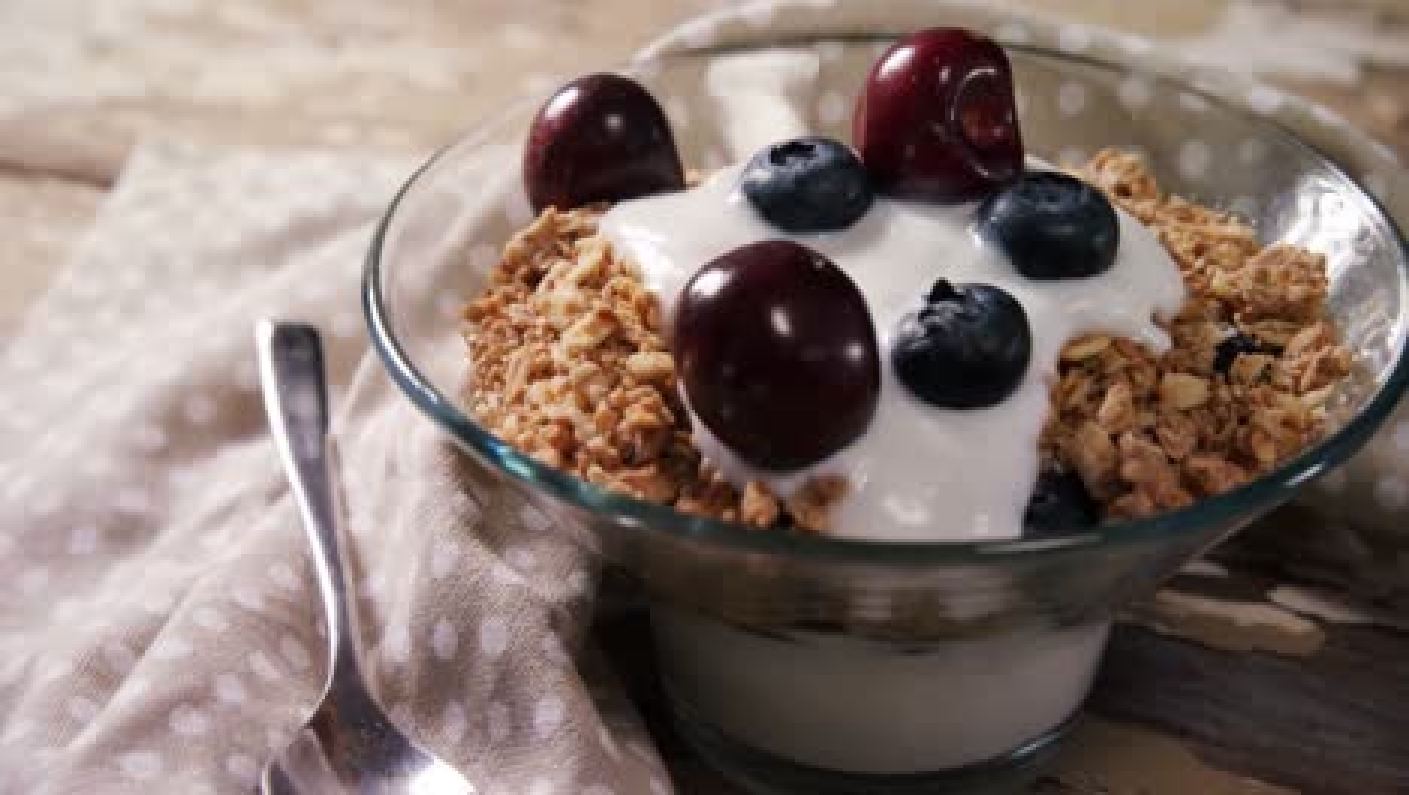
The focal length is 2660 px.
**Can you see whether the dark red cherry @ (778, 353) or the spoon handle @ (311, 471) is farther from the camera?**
The spoon handle.

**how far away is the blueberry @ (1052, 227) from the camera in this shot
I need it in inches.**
11.8 in.

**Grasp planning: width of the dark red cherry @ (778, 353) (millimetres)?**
24 mm.

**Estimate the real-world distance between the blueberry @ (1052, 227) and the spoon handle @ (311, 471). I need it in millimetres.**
106 mm.

